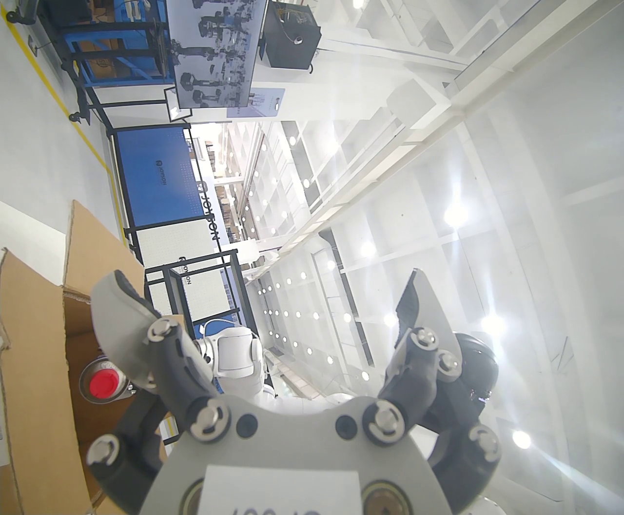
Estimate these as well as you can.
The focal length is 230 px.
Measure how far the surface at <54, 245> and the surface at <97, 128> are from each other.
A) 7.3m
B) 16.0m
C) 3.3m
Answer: C
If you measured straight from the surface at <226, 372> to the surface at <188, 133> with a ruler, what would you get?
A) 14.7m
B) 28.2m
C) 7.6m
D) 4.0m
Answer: D
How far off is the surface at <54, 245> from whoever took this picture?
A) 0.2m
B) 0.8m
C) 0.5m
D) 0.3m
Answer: C
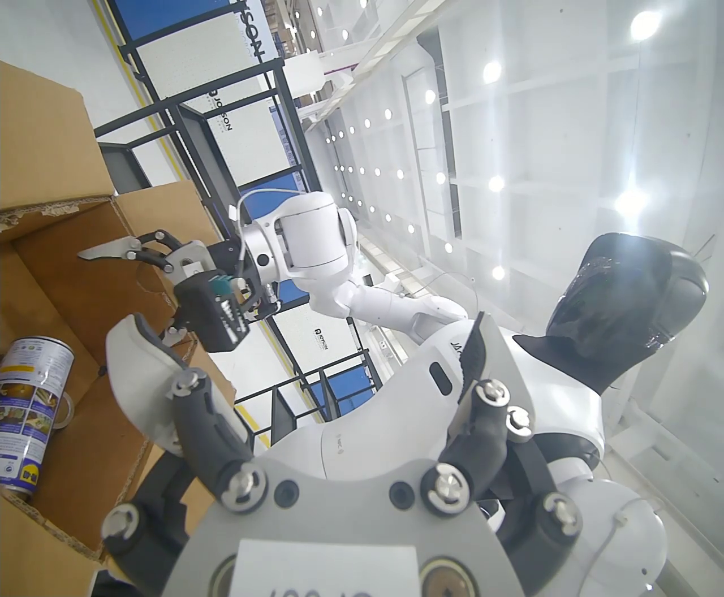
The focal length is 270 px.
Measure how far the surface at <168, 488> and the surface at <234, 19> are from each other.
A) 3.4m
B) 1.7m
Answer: A
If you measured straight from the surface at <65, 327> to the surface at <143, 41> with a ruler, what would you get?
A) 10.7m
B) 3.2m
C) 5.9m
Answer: B
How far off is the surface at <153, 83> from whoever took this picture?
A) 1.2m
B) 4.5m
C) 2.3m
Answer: C
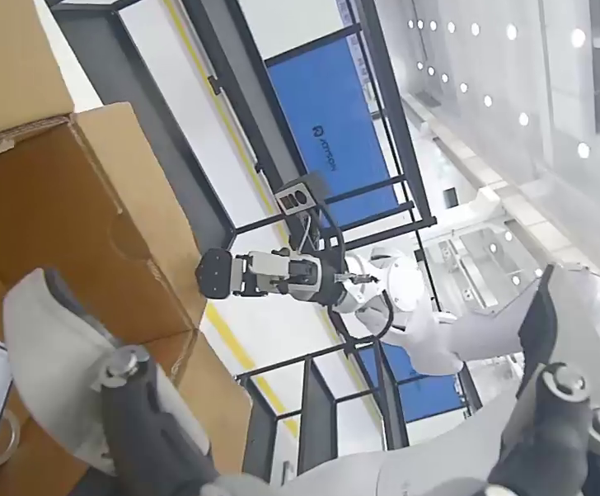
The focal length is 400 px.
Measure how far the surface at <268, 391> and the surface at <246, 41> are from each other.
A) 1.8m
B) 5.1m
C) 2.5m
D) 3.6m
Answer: A
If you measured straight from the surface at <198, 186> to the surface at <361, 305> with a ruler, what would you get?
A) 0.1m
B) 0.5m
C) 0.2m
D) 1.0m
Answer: D
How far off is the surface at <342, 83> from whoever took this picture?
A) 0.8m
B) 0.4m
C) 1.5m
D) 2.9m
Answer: D
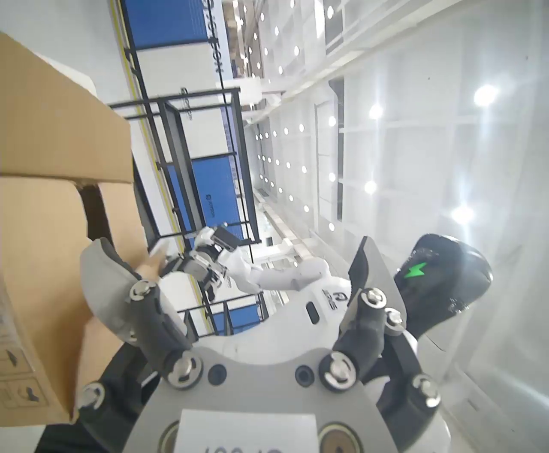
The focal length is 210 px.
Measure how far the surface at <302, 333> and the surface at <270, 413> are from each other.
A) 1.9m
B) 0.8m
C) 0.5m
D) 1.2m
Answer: C
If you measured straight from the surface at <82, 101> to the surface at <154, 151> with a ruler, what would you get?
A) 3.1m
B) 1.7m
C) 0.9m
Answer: A
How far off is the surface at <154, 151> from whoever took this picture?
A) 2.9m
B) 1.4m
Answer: A
